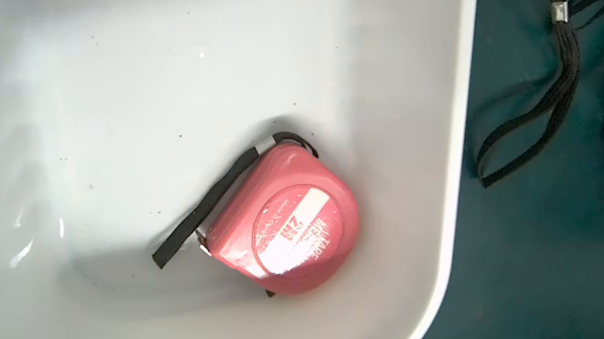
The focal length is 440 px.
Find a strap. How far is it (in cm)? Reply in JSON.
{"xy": [194, 220], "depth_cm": 19.8}
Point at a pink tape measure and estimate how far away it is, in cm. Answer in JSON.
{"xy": [281, 233], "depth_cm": 19.1}
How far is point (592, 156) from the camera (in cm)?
25.5
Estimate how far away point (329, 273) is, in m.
0.202
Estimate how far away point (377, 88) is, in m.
0.185
